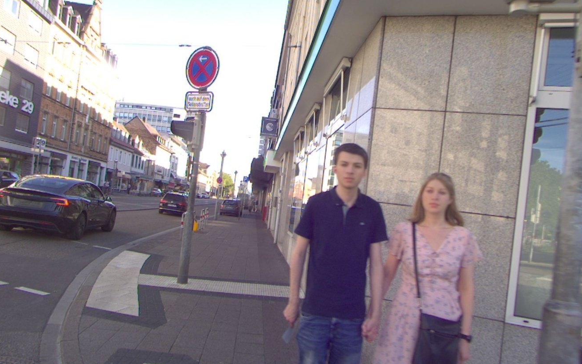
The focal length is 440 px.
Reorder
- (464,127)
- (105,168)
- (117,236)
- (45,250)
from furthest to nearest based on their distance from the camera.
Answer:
(105,168)
(117,236)
(45,250)
(464,127)

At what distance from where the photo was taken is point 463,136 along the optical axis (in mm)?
3899

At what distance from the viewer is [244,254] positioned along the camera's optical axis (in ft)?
39.8

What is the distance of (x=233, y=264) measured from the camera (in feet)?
32.9

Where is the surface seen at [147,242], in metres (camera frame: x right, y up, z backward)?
(-4.17, -1.68, -12.70)

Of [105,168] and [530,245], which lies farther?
[105,168]

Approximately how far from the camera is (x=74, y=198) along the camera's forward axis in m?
10.4

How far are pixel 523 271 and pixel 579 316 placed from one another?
56 centimetres

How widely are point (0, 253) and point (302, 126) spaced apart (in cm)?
654

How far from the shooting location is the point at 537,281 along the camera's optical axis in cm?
366

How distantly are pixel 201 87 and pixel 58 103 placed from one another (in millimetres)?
47705

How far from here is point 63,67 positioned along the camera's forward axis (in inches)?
1883

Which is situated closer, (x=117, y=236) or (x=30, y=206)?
(x=30, y=206)

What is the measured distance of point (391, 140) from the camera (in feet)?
13.5

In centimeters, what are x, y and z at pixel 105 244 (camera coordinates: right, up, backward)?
(-470, -153, -1110)

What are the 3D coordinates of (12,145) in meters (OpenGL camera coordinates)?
(-23.14, 2.87, -36.77)

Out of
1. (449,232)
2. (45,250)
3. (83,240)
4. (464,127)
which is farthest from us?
(83,240)

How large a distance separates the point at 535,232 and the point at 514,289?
501mm

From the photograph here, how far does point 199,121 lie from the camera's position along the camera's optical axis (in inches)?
268

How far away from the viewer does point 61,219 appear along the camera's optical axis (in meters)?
9.67

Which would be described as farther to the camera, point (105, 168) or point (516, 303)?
point (105, 168)

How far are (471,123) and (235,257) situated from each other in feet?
26.9

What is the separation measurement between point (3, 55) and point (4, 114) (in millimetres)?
4660
